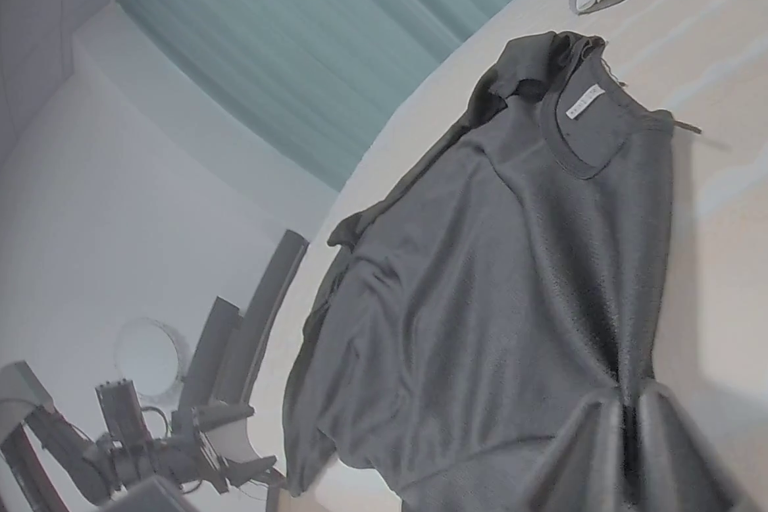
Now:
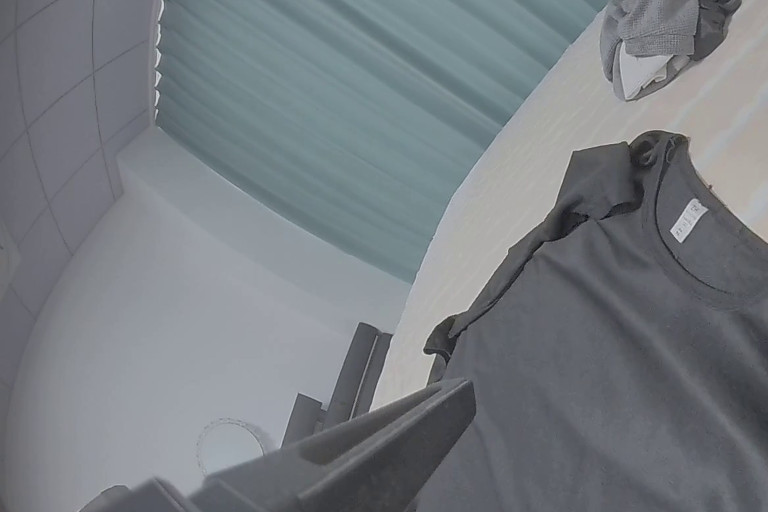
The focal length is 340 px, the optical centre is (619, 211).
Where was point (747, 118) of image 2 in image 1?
[685, 28]
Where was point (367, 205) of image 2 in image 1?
[311, 107]
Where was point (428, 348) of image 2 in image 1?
[332, 240]
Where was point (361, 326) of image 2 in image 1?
[288, 234]
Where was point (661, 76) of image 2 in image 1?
out of view
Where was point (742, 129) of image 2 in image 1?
[678, 37]
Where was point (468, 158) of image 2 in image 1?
[423, 71]
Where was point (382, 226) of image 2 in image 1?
[324, 131]
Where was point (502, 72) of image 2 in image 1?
out of view
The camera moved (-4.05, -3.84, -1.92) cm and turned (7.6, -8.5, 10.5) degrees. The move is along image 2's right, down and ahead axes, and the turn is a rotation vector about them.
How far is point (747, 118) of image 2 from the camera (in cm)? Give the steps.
In image 1: (685, 28)
Lens distortion: too large to triangulate
Depth by eye ≈ 25.3 cm
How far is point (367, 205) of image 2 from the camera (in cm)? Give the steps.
In image 1: (311, 107)
Lens distortion: too large to triangulate
Depth by eye ≈ 195.6 cm
